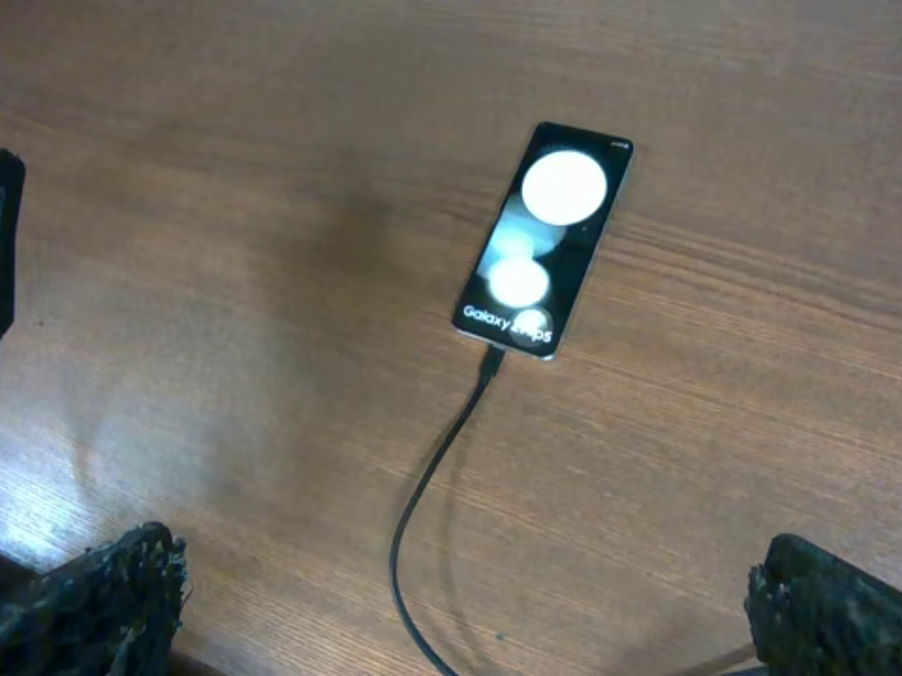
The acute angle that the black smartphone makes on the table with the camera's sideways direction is 66 deg.
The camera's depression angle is 67 deg.
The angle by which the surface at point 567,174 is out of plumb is 90 deg.
